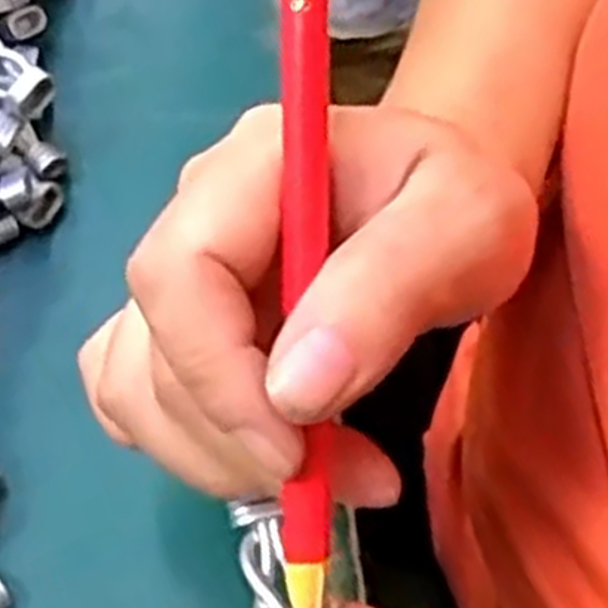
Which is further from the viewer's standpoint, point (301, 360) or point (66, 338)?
point (66, 338)

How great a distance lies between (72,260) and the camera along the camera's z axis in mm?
351

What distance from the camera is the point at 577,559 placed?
31.0 cm

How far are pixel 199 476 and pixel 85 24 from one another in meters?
0.21

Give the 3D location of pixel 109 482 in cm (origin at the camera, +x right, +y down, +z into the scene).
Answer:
(-5.4, 4.9, 32.4)

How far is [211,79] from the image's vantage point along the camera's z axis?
38.1 centimetres

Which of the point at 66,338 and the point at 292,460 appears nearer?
the point at 292,460

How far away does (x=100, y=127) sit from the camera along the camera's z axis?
0.37 m

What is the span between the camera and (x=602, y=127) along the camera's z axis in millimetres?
264

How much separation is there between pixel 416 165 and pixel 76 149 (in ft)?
0.56

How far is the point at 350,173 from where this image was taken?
0.22m

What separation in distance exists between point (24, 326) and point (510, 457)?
0.15 meters

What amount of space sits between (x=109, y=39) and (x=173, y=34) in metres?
0.02

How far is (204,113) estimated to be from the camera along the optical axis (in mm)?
374

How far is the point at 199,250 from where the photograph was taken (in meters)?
0.20

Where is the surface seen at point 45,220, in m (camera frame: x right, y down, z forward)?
(-0.080, -0.026, 0.350)

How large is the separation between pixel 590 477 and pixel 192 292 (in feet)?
0.49

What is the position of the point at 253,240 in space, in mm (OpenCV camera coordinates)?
(-9, -12, 204)

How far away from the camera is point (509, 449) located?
32.7cm
